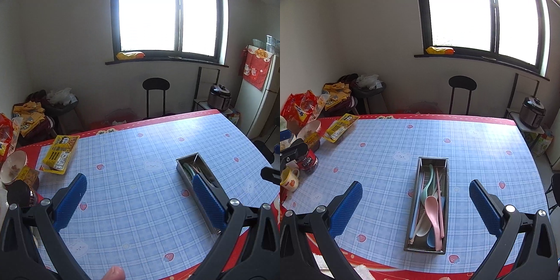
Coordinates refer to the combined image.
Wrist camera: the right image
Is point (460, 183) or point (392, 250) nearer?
point (392, 250)

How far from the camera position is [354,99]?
0.97 m

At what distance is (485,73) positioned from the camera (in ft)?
3.49

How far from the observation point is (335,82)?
1015mm

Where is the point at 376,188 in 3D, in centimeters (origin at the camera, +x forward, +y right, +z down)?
(39.0, -13.9, 15.4)

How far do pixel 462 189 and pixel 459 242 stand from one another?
16.2 centimetres

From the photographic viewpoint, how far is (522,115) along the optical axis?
1.03m

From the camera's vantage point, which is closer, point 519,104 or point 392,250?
point 392,250

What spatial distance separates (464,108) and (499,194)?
1153 mm

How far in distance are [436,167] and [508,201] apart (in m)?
0.27

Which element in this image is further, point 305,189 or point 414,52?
point 414,52

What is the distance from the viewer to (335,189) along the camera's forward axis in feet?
1.25

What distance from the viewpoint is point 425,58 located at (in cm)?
105.6

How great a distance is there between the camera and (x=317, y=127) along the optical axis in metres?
0.63

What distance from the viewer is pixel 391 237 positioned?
277 mm

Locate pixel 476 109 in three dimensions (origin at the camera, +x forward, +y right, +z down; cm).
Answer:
(136.4, 62.8, -33.9)

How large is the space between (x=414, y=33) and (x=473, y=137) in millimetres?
1043

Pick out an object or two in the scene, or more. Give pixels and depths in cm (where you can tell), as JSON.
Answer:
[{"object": "rice cooker", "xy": [532, 112]}, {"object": "bowl", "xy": [310, 129], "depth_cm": 63.2}, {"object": "yellow packet", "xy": [341, 127], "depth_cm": 56.9}, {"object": "pink spoon", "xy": [432, 209], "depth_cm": 30.7}, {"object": "black stool", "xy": [462, 82], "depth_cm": 101.3}, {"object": "green spoon", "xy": [429, 183], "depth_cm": 37.3}]
